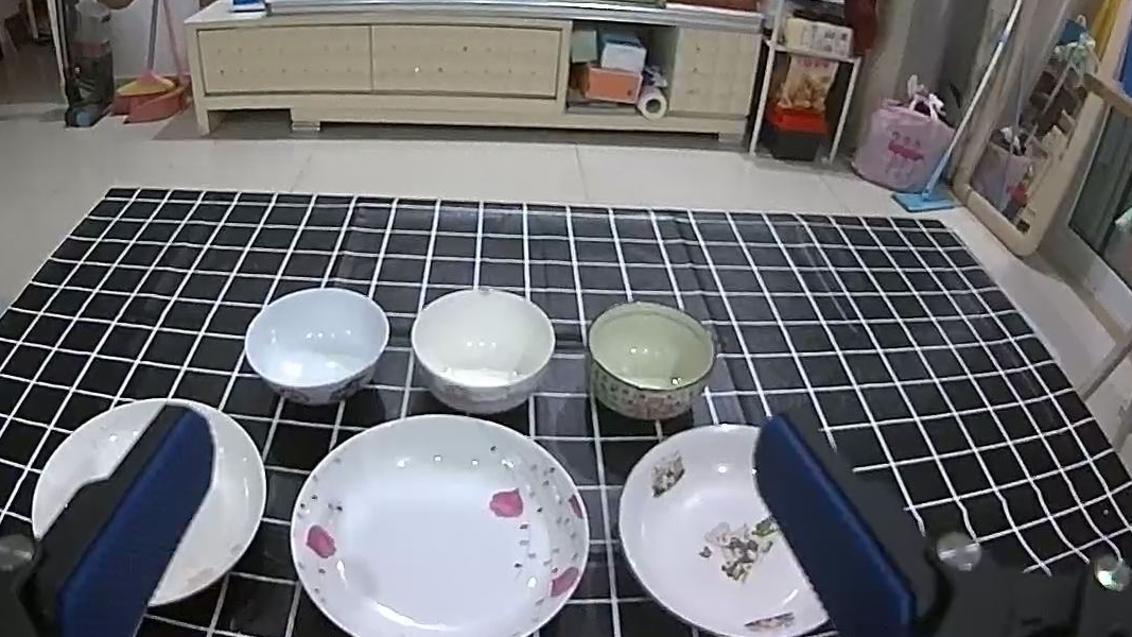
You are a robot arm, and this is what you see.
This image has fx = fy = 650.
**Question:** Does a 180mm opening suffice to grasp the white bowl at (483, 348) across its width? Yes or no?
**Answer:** Yes.

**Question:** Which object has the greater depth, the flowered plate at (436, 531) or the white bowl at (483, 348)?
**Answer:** The white bowl.

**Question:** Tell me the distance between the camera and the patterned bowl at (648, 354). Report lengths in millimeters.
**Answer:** 515mm.

